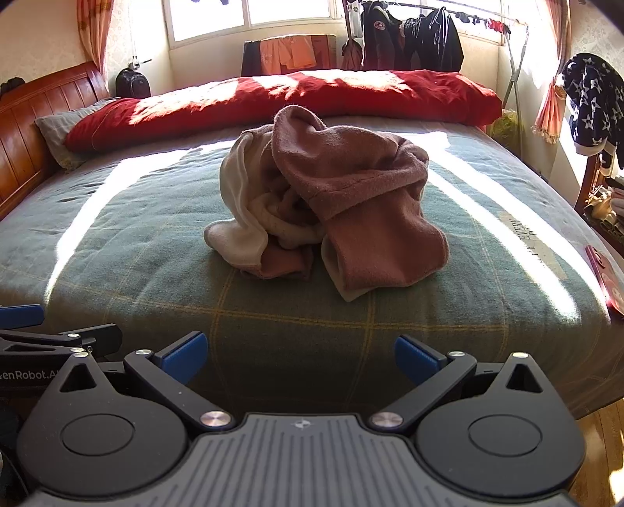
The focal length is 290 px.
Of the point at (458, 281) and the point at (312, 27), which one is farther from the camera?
point at (312, 27)
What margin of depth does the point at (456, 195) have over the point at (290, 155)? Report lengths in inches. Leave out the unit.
6.2
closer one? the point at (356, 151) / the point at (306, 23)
point at (356, 151)
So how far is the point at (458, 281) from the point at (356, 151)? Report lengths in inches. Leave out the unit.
7.3
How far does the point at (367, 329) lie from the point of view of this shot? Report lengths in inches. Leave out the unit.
10.9
